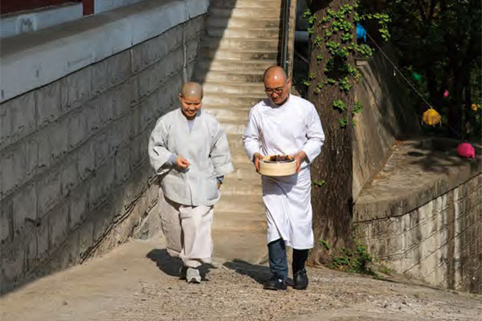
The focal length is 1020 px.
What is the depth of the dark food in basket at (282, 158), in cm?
784.0
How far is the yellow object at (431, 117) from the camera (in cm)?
1539.8
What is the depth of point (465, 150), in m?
16.312
